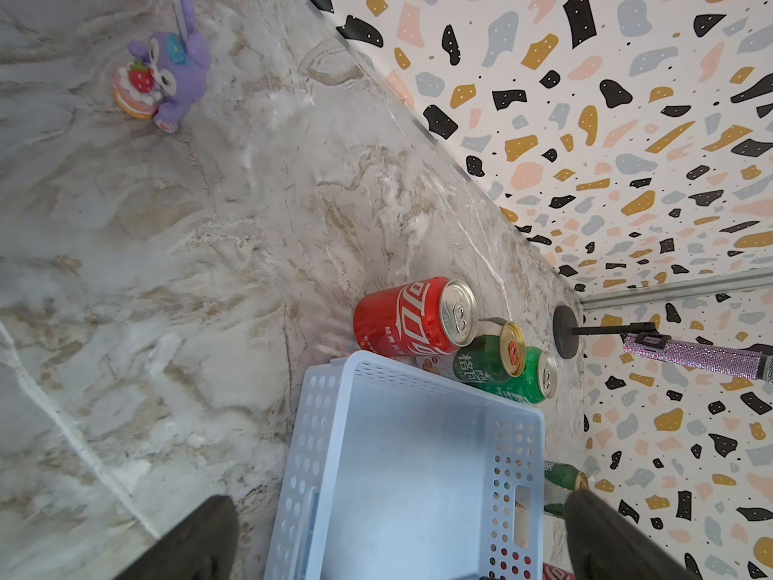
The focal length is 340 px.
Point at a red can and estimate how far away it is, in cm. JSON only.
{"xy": [414, 319], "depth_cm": 29.1}
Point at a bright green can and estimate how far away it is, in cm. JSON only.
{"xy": [532, 386], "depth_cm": 38.9}
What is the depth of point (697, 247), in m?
0.656
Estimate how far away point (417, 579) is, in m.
0.375
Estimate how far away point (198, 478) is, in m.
0.242
